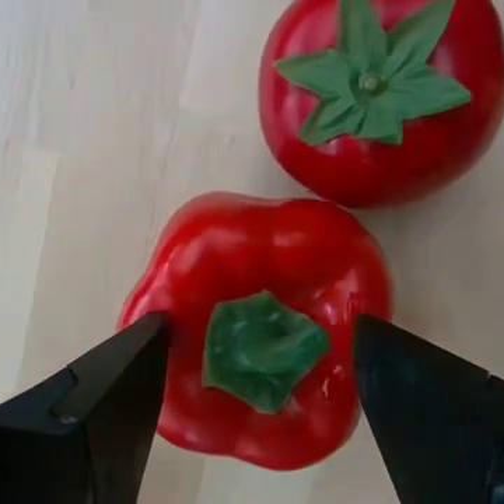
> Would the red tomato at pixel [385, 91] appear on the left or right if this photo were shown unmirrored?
Right.
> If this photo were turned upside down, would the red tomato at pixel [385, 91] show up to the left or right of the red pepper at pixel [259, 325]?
Left.
